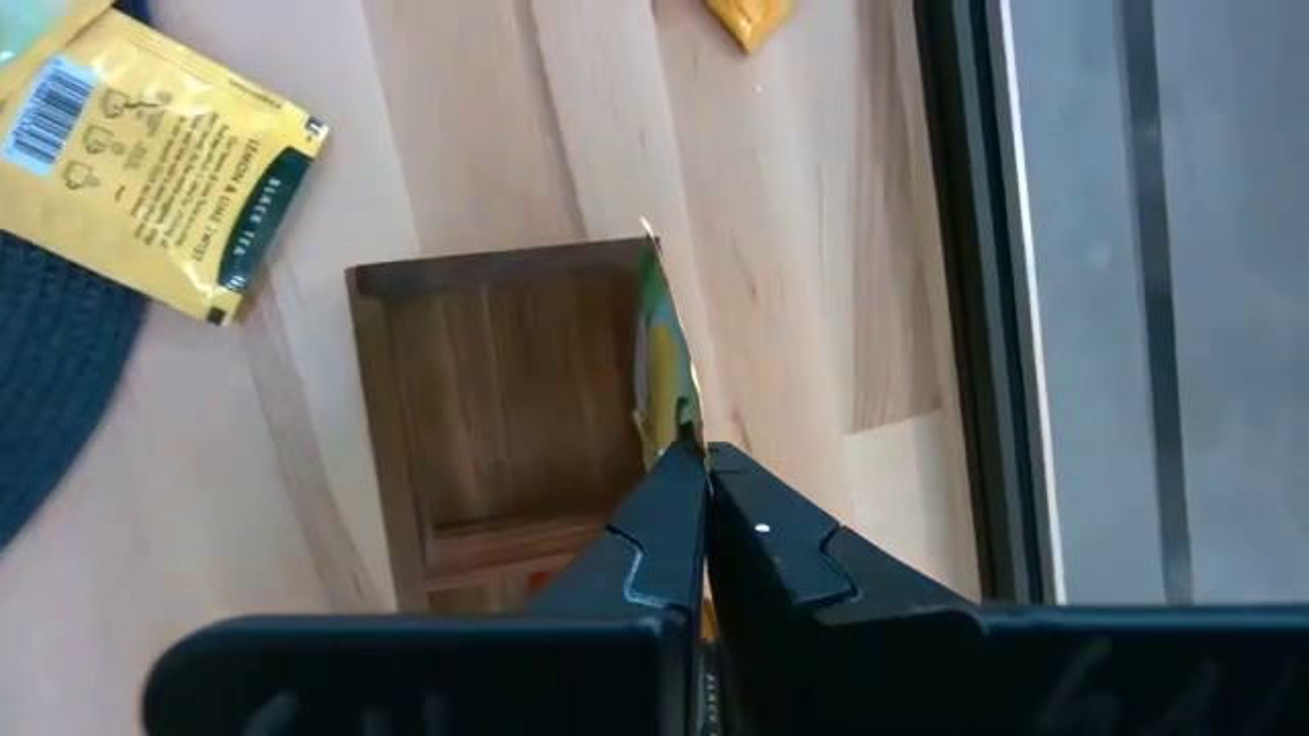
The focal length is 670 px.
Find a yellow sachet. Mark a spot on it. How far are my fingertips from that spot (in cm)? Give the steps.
Where the fingertips would meet: at (713, 477), depth ≈ 10.9 cm
Yellow sachet: at (156, 152), depth ≈ 17.6 cm
Forward = object depth - fingertip depth = 17.6 - 10.9 = 6.7 cm
Right of the fingertips ≈ -14.3 cm
Down from the fingertips ≈ -7.5 cm
Total distance = √(forward² + right² + down²) = √(6.7² + (-14.3)² + (-7.5)²) = 17.5 cm
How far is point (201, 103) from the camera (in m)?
0.177
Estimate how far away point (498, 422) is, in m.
0.210
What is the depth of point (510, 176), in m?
0.209
